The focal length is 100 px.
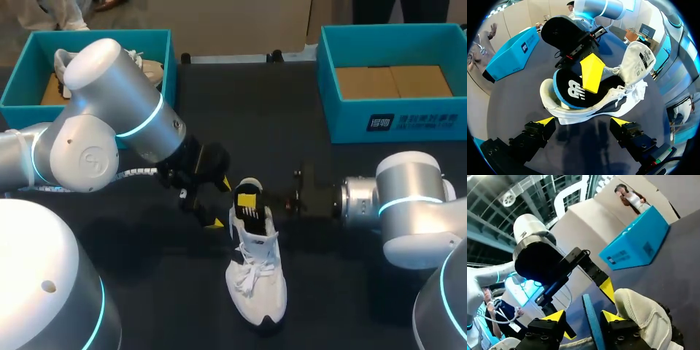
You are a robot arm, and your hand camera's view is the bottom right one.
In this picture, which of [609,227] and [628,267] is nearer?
[628,267]

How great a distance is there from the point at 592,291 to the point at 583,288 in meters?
1.322

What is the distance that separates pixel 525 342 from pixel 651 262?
1.300ft

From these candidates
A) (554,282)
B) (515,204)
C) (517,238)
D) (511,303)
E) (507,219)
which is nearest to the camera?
(554,282)

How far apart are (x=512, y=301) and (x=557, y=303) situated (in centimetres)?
101.1

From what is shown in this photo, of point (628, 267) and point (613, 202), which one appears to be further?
point (613, 202)

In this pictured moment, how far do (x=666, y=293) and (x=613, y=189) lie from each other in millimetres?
2229

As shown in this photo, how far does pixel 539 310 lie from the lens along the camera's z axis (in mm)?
1623

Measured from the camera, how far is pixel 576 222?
170.9 cm

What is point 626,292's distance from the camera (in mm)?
85

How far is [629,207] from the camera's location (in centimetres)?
167.5

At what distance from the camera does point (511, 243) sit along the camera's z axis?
4713mm

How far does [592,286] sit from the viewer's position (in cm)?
73.8

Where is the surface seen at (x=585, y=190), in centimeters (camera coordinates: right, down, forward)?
(8.7, -371.4, 428.8)

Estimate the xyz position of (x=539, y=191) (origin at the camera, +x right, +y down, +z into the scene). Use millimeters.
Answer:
(-1916, -3240, 3441)

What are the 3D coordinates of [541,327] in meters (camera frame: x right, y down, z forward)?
(-0.035, 0.053, 0.066)

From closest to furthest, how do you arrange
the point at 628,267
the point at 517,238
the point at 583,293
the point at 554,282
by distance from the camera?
the point at 554,282, the point at 517,238, the point at 628,267, the point at 583,293

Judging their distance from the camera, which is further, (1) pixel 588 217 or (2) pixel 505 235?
(2) pixel 505 235

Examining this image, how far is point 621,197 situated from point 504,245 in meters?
5.553

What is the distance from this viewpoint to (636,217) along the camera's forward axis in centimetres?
170.8

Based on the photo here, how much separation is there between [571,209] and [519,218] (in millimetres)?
1624

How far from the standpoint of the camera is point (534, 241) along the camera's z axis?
5.04 inches

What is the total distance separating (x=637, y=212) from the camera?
1.642m
